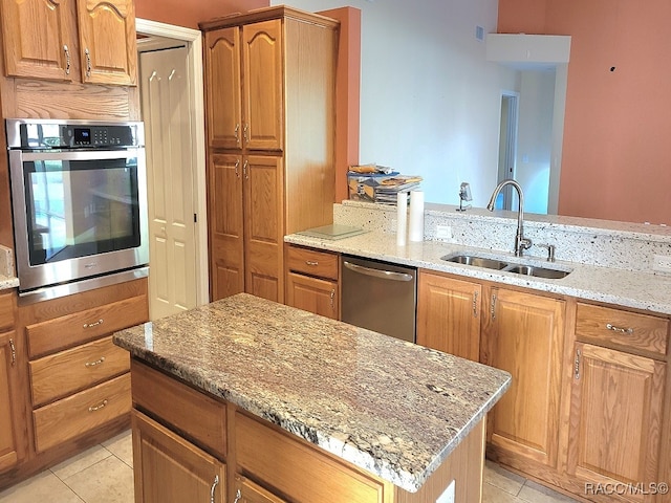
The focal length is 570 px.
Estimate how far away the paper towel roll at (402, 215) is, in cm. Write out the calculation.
Endpoints: (402, 191), (401, 246)
Real size ~ 31.6 cm
Size in pixels = sqrt((402 - 401)**2 + (246 - 191)**2) = 55 px
Depth = focal length * real size / size in pixels = 570 * 31.6 / 55 = 327.5 cm
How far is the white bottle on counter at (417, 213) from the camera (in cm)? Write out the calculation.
Endpoints: (417, 190), (416, 242)
Real size ~ 30.3 cm
Size in pixels = sqrt((417 - 416)**2 + (242 - 190)**2) = 52 px
Depth = focal length * real size / size in pixels = 570 * 30.3 / 52 = 332.1 cm
